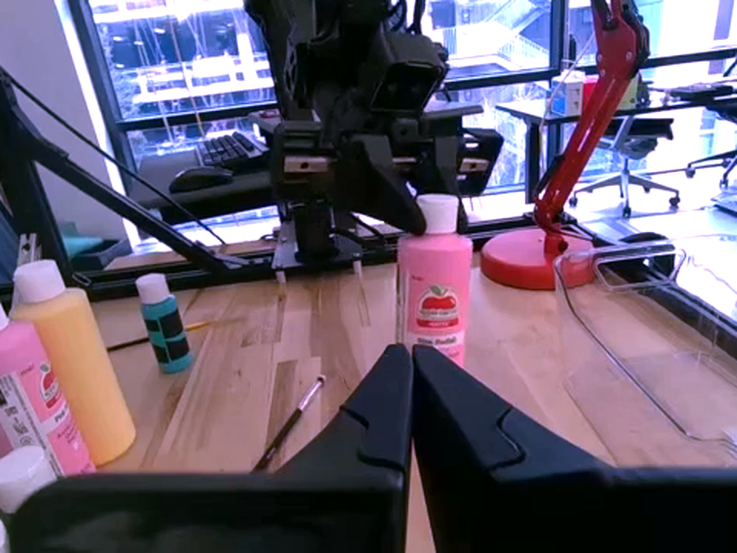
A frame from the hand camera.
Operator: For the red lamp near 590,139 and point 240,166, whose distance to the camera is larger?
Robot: point 240,166
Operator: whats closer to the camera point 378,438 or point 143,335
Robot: point 378,438
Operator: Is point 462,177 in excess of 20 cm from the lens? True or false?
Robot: True
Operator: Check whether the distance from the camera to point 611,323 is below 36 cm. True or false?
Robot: False
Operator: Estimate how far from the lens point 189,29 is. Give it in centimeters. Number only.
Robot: 319.4
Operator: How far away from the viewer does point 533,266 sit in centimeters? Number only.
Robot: 59.0
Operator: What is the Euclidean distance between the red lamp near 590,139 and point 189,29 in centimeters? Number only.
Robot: 335.6
